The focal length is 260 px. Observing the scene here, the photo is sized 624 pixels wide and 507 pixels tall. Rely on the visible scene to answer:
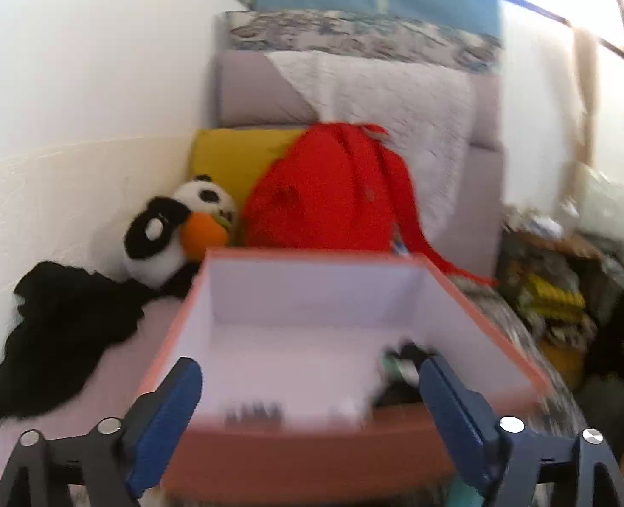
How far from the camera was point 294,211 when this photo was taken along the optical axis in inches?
21.82

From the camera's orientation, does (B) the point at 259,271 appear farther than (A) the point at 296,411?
Yes

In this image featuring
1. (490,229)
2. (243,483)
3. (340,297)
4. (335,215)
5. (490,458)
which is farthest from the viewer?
(490,229)

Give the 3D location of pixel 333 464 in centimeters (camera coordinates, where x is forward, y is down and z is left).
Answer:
(16.3, 15.6, -1.5)

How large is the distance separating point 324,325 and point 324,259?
110 mm

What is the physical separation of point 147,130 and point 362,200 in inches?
20.80

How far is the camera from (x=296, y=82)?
2.383 ft

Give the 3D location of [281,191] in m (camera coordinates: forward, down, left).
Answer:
(0.560, -0.127, 0.062)

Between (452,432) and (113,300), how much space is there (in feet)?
1.501

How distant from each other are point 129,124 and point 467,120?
0.889 meters

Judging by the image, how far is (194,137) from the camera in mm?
685

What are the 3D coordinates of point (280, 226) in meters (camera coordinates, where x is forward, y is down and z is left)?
(0.553, -0.054, 0.062)

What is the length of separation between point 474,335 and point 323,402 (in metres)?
0.195

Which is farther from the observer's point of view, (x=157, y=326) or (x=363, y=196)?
(x=363, y=196)

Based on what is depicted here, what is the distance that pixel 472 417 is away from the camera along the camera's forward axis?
2.40 inches

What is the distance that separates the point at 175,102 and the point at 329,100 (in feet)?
1.410

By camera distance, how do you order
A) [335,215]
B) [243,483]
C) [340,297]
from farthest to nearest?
[335,215] > [340,297] > [243,483]

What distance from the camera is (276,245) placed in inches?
21.92

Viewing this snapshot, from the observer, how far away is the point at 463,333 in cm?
30.1

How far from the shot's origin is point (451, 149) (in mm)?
716

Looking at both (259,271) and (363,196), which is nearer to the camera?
(259,271)

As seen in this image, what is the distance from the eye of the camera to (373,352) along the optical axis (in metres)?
0.380

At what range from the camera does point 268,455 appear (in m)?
0.155
